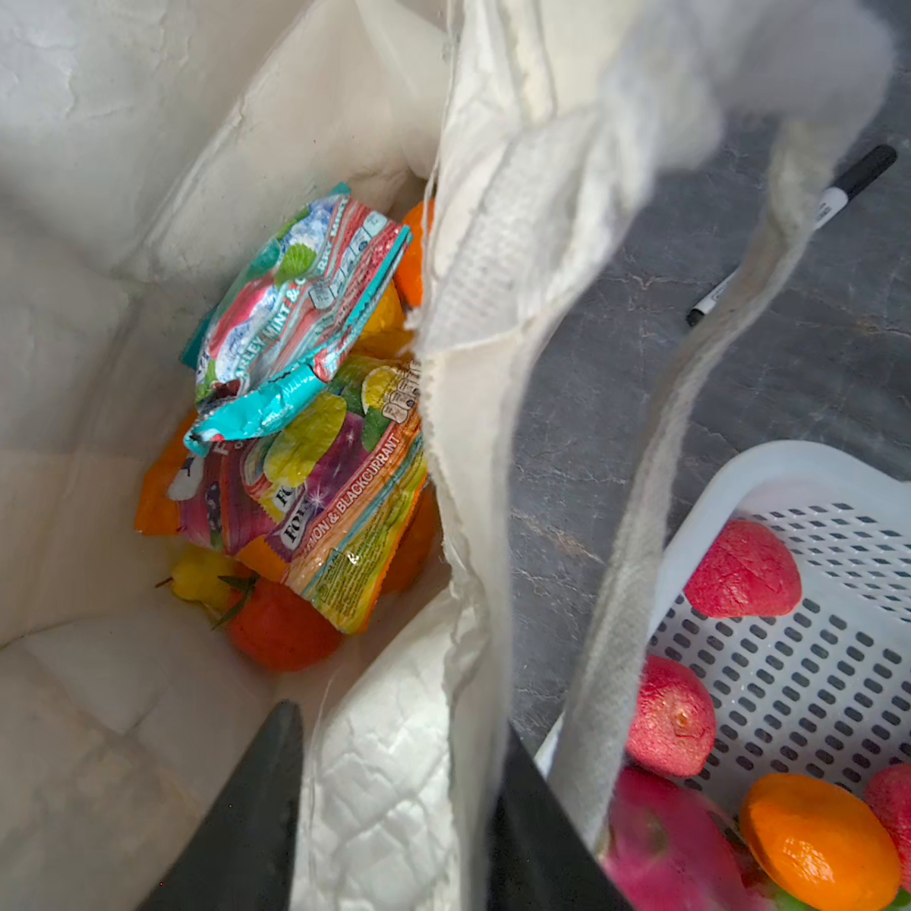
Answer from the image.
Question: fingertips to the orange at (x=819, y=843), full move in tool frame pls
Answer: right 21.1 cm, down 18.7 cm and forward 7.4 cm

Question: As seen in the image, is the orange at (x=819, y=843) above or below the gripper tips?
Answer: below

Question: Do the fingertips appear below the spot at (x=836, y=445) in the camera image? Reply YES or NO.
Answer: YES

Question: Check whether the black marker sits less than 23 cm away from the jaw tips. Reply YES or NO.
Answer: NO

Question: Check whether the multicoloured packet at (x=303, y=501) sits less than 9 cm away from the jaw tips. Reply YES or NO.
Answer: NO

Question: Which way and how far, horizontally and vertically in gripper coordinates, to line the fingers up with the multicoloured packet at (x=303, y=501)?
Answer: left 3.5 cm and down 4.3 cm

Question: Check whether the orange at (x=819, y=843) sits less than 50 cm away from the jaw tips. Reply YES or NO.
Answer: YES

